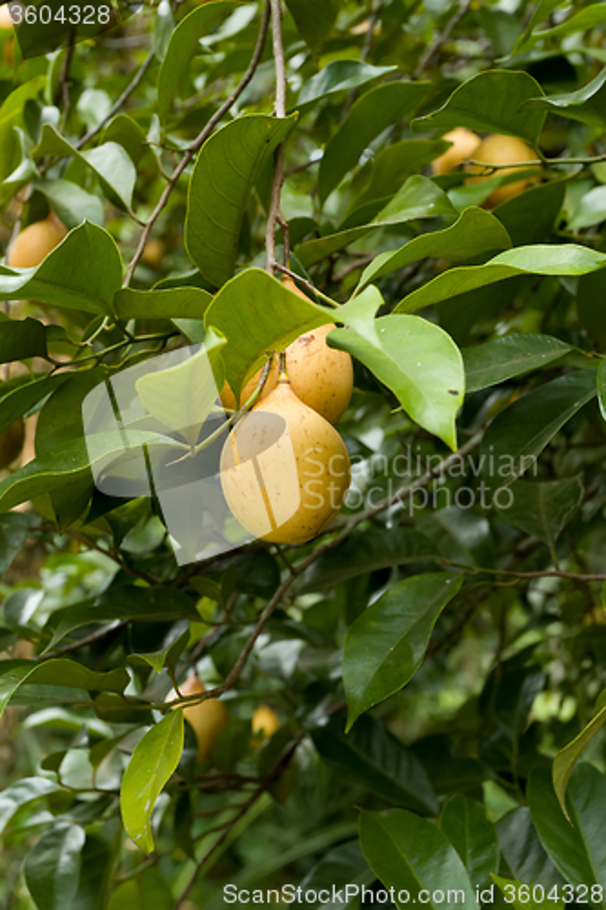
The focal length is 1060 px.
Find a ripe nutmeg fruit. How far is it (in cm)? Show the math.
Location: (284, 470)
Edge pixels: (281, 377), (288, 543)
Size in the image = sqrt((288 - 281)**2 + (543 - 377)**2) = 166 px
Actual size ~ 7.2 cm
Depth = focal length * actual size / size in the image = 1060 * 7.2 / 166 = 46.0 cm
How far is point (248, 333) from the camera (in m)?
0.428
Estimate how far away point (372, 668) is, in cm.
54.2
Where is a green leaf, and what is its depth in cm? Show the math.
Location: (228, 190)
Edge pixels: (199, 268), (255, 115)
Size in the image = sqrt((255 - 199)**2 + (268 - 115)**2) = 163 px
Actual size ~ 7.6 cm
Depth = focal length * actual size / size in the image = 1060 * 7.6 / 163 = 49.4 cm
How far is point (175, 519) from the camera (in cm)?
58.2
